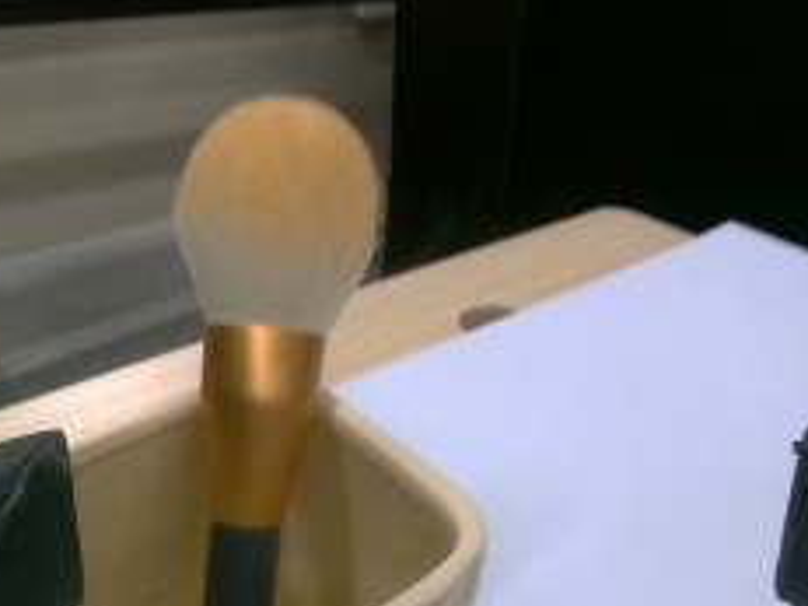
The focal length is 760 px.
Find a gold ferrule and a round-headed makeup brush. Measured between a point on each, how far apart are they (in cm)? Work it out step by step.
Gold ferrule: pixel (264, 362), depth ≈ 16.7 cm
Round-headed makeup brush: pixel (281, 183), depth ≈ 15.6 cm
Offset in the image plane ≈ 3.7 cm
Depth offset = 16.7 − 15.6 = 1.1 cm
Distance = √(offset in the image plane² + depth offset²) = √(3.7² + 1.1²) = 3.9 cm
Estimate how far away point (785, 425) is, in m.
0.378
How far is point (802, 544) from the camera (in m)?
0.087
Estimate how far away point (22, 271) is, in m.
1.386
